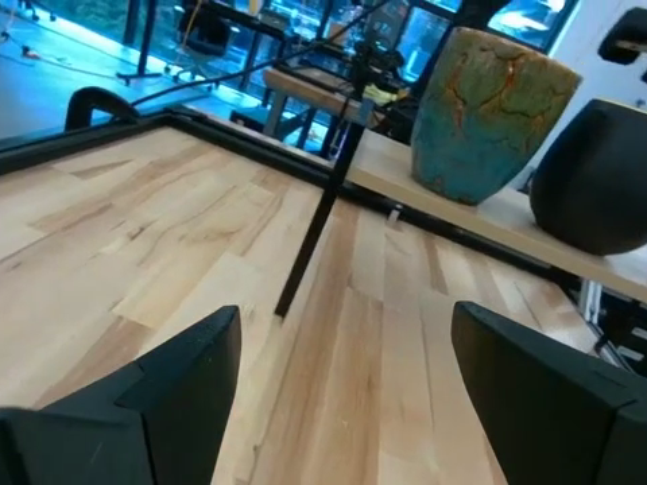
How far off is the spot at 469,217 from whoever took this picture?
about 13.7 in
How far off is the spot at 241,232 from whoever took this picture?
about 19.9 in
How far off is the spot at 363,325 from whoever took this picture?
about 16.8 in
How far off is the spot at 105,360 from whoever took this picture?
about 10.9 in
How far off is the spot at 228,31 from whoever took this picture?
about 164.0 in
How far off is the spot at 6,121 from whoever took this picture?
about 95.6 in
